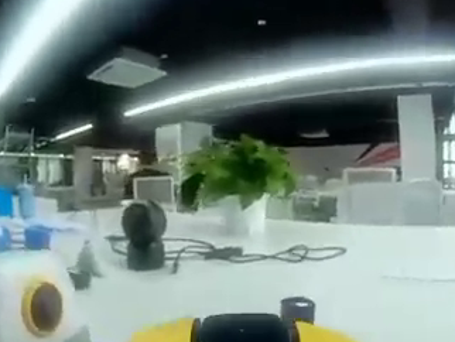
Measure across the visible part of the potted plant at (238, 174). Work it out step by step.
Actual span ≈ 25.7 cm
Edges: (219, 209), (259, 140)
Span in pixels = √((259 − 219)² + (209 − 140)²) = 80 px
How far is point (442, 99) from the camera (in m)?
4.05
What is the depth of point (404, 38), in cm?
288.4
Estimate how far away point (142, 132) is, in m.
4.92
